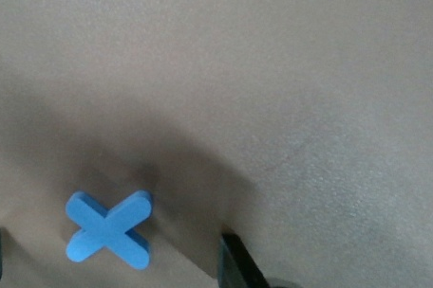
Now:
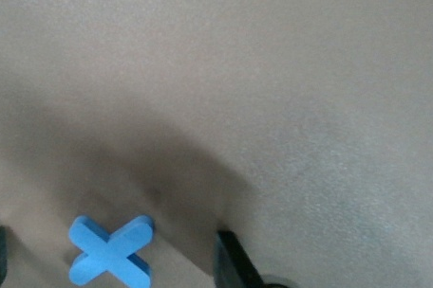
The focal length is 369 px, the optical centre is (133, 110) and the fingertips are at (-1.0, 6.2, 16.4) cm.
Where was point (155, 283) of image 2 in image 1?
[154, 265]
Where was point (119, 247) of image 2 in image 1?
[117, 222]
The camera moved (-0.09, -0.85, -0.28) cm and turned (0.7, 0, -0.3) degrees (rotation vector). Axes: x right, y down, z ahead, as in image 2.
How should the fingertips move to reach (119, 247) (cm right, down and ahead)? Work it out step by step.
Match in image 1: (117, 222)
Lens distortion: small
Without the rotation = (117, 222) rotated by (-0.7, 0, 0.3) degrees = (116, 227)
Shift in y = 227 - 247 = -20 px
Pixels from centre = 227 - 110 = 117 px
Depth = (focal length × move down - pixels from centre × move ahead) / shift = (369 × (-0.85) - 117 × (-0.28)) / (-20) = (-313.65 - (-32.76)) / (-20) = -280.89 / (-20) = 14.0 cm
Right of the camera = (x - centre x) × depth / focal length = (119 - 133) × 14.0 / 369 = -0.5 cm
Down from the camera = (y - centre y) × depth / focal length = (247 - 110) × 14.0 / 369 = 5.2 cm
From the fingertips = (right, down, depth) - fingertips = (-0.5, 5.2, 14.0) - (-1.0, 6.2, 16.4) = (0.5, -1.0, -2.4) cm
Between the fingers? maybe
